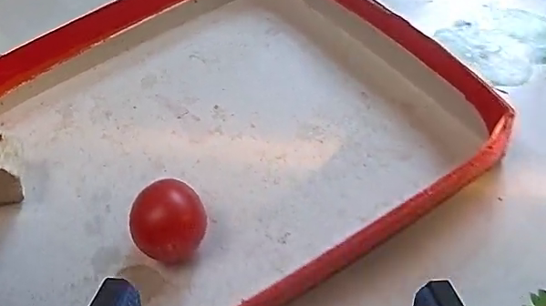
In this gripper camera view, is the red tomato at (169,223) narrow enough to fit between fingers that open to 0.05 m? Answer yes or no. yes
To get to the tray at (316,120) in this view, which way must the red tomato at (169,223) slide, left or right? right
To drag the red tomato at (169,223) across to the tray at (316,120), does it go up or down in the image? up
